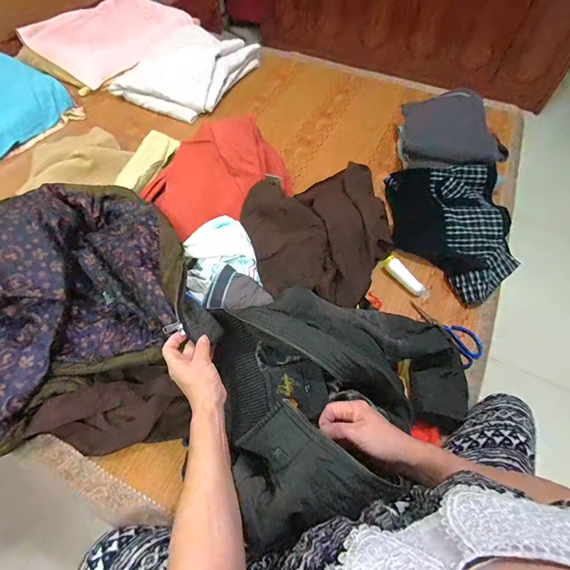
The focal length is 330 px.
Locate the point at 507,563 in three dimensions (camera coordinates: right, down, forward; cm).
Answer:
(14.2, 17.7, 21.1)

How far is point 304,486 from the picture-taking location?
38.0 cm

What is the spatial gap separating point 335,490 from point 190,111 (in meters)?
1.287

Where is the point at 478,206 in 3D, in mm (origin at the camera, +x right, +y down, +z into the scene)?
(538, -219, 924)

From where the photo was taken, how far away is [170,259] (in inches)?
27.64

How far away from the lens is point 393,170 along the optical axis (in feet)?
3.621

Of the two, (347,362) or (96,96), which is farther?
(96,96)

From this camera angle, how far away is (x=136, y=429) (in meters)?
0.657

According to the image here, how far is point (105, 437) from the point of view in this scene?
2.092 feet

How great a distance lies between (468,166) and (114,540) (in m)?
1.167

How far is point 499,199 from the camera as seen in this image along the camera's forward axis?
3.594ft

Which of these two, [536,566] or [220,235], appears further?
[220,235]

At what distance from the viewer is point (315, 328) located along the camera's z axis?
0.568m

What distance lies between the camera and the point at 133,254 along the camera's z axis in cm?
65.7

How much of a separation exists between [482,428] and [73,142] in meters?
1.308

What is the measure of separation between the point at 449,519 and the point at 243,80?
5.315ft

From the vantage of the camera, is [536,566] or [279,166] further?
[279,166]

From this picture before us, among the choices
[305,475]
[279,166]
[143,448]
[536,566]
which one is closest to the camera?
[536,566]

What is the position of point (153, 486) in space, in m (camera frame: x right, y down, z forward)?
(-0.241, 0.368, 0.606)

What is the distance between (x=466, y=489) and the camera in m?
0.294

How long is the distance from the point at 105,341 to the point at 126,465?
23.6 cm

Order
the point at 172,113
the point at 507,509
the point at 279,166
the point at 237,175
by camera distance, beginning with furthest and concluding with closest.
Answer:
the point at 172,113
the point at 279,166
the point at 237,175
the point at 507,509

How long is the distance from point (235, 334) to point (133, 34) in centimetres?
153.2
